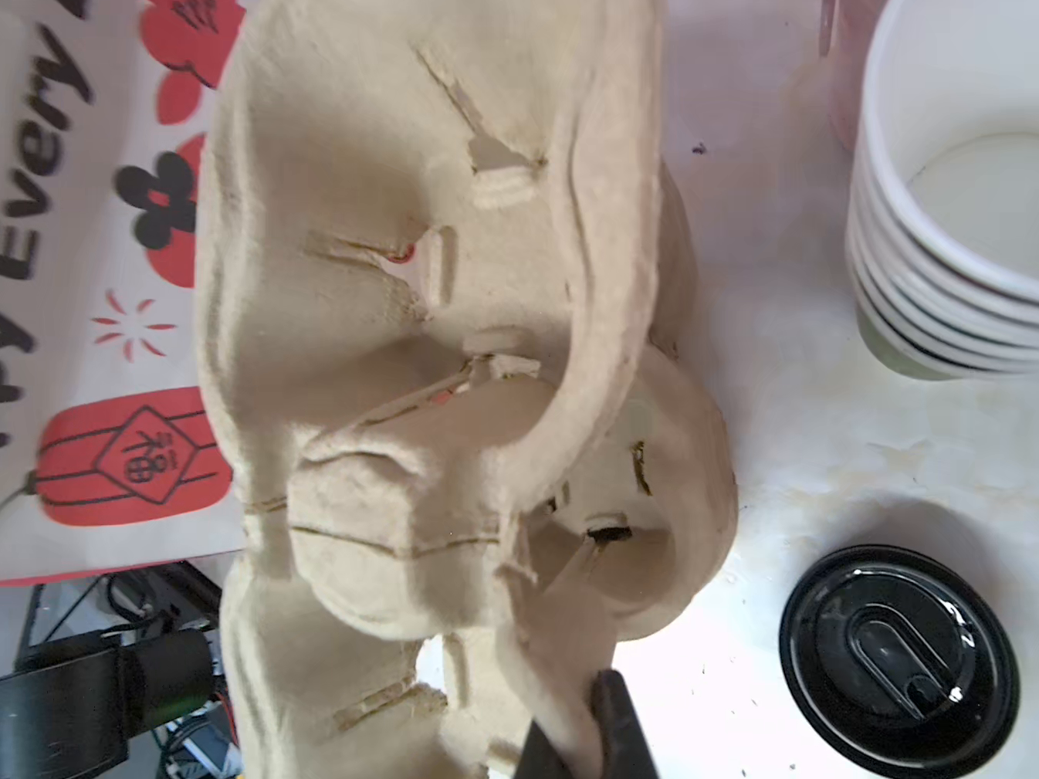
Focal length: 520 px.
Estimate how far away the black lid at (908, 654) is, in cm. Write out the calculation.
Physical span: about 8.9 cm
Edges: (824, 739), (972, 591)
Span in the image = sqrt((972 - 824)^2 + (739 - 591)^2) = 209 px
Distance from the camera = focal length * physical span / span in the image = 520 * 8.9 / 209 = 22.1 cm
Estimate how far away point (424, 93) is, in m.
0.11
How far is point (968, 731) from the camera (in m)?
0.21
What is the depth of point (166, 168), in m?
0.17
